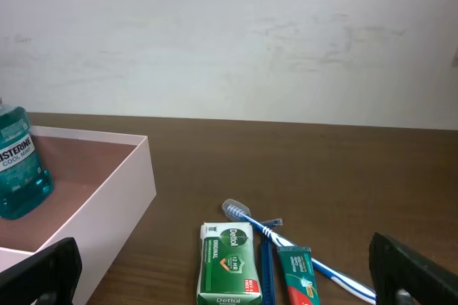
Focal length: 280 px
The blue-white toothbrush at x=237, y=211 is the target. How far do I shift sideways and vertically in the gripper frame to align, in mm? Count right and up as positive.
[26, -134]
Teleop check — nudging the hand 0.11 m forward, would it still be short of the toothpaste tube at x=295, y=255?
Yep.
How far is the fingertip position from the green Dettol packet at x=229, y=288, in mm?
164
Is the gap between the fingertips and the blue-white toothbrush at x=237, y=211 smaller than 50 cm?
Yep.
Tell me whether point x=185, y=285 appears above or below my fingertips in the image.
Below.
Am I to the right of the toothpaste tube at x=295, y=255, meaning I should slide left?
Nope.
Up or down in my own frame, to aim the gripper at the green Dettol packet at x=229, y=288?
down
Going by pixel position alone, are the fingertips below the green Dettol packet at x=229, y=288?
Nope.
